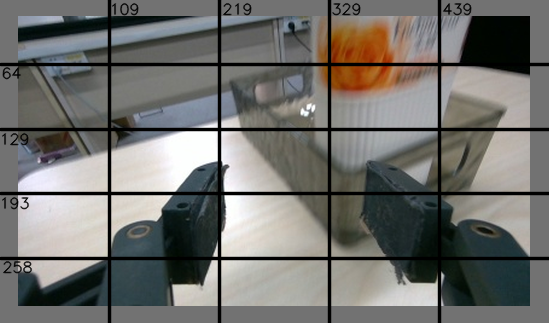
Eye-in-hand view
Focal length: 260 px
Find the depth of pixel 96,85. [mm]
1278

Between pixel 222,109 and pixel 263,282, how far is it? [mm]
2116

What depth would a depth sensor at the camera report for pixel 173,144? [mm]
389

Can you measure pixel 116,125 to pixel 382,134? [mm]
2009

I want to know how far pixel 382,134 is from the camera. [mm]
195

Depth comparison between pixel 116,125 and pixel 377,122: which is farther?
pixel 116,125

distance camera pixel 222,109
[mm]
2211

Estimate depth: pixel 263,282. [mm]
208

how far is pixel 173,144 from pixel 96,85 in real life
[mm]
1196

